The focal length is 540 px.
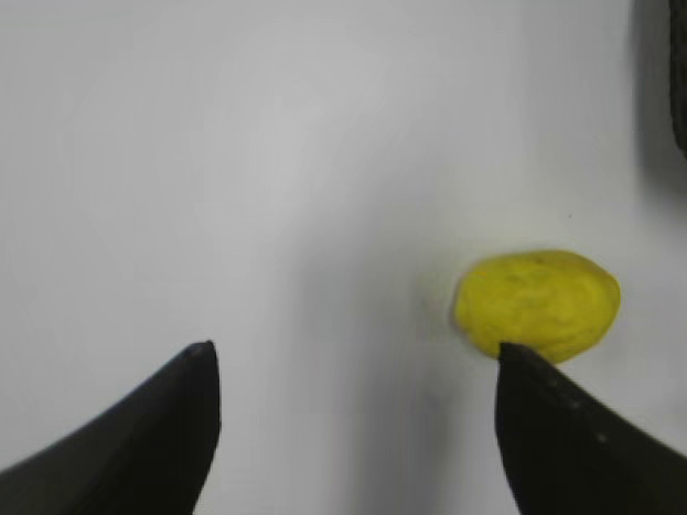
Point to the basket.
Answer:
(684,78)

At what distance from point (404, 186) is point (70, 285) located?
0.724ft

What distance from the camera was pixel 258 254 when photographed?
1.110ft

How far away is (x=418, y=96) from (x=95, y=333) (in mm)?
252

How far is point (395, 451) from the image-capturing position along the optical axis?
0.349 meters

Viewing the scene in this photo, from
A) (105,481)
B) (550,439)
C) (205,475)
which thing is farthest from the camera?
(205,475)

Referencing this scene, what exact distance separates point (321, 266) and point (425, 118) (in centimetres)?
11.0

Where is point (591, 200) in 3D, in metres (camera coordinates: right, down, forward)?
(0.147, -0.034, 0.320)

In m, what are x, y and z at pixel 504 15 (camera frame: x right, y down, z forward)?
(0.093, -0.139, 0.309)

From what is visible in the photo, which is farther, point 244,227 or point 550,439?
point 244,227

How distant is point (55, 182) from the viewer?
1.120 feet

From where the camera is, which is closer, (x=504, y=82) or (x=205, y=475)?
(x=205, y=475)

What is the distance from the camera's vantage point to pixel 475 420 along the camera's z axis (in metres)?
0.343

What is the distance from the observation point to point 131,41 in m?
0.326

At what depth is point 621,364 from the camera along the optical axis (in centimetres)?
33.2

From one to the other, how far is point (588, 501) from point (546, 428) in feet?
0.051

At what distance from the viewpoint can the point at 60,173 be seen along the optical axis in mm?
340

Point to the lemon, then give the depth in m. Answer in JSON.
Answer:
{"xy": [537, 303], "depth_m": 0.275}

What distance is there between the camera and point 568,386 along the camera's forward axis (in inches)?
3.83
